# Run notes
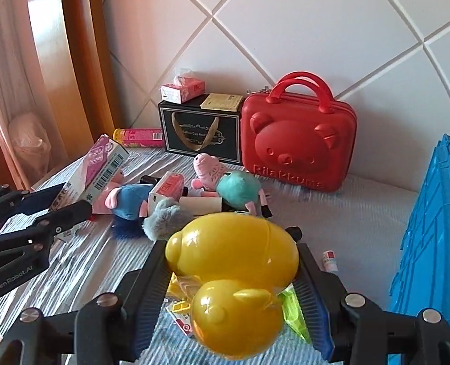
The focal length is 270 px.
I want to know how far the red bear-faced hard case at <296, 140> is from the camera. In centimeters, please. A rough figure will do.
65cm
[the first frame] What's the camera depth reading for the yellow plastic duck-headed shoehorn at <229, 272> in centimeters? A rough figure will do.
10cm
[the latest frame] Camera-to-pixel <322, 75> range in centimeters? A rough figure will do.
69cm
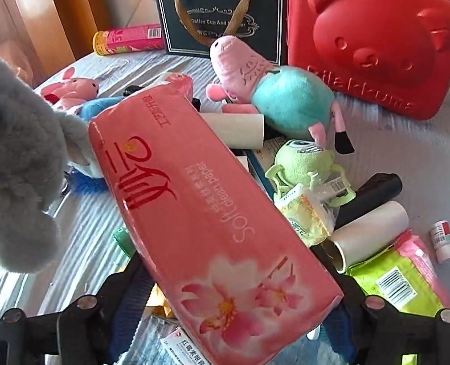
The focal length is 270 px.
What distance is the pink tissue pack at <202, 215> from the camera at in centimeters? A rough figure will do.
9cm
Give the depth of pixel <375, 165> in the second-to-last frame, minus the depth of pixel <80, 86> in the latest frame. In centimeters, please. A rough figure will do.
34cm
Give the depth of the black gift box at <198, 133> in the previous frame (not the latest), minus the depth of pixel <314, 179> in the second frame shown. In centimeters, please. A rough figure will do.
57cm
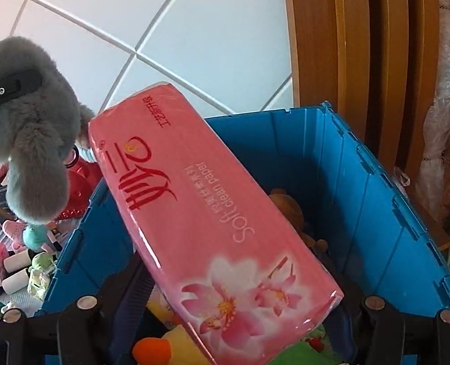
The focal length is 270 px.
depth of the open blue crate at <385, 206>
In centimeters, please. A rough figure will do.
29cm
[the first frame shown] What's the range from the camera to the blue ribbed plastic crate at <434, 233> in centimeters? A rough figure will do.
28cm
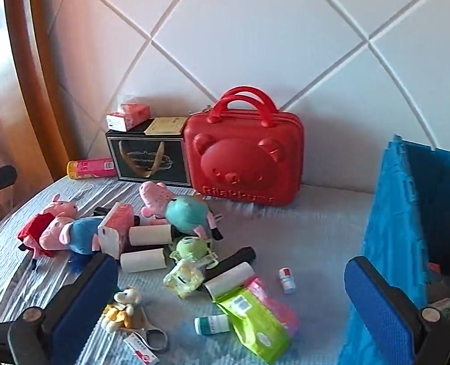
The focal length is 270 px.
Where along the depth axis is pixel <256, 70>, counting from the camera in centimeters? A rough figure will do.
69cm
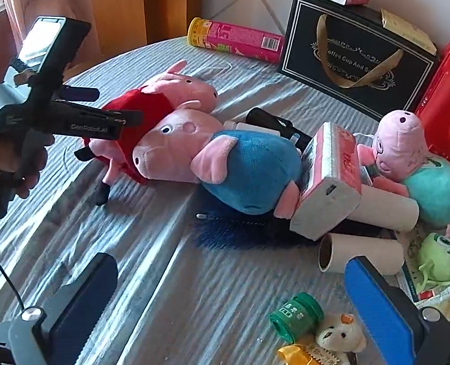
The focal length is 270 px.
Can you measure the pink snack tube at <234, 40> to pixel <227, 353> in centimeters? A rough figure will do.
55cm
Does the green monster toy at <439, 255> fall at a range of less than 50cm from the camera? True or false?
True
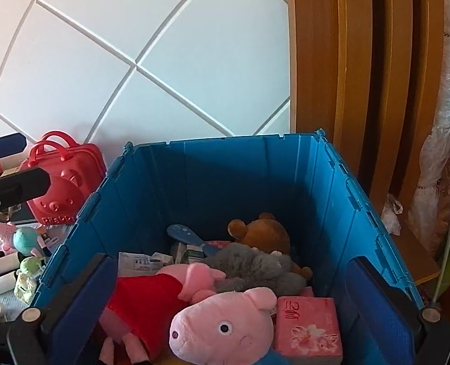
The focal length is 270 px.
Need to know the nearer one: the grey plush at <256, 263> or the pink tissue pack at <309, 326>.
The pink tissue pack
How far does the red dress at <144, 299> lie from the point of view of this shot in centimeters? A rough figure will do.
27cm
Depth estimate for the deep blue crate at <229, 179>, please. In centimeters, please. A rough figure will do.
59cm
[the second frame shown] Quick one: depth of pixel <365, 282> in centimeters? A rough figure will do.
24cm
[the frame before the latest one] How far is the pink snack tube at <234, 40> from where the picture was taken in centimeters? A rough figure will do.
52cm
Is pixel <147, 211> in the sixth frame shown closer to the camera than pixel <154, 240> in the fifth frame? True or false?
False
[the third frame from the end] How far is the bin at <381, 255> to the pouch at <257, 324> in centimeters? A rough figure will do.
24cm
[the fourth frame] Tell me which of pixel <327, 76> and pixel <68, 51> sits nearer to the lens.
Pixel <327, 76>
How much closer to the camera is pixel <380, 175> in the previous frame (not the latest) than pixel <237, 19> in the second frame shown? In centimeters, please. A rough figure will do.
11cm
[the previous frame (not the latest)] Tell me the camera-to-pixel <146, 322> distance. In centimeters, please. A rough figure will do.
25cm
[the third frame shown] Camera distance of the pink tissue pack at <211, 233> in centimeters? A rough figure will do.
9cm
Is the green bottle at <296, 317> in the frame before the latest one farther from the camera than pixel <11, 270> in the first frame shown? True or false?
True
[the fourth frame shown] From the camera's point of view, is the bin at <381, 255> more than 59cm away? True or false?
False
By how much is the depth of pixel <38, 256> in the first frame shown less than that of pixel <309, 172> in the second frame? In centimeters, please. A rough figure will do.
13cm
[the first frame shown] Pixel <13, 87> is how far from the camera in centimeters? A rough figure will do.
131cm
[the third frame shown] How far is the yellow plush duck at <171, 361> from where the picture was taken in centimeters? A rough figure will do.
25cm
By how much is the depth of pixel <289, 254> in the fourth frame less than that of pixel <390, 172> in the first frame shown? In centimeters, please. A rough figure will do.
13cm
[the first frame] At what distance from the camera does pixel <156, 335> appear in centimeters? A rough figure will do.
45cm
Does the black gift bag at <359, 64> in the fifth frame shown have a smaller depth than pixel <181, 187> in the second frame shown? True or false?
False
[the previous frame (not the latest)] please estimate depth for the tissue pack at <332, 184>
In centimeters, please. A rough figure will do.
25cm
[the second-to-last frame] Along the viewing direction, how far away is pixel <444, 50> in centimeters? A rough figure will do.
33cm
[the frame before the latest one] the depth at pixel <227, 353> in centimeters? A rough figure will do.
25cm
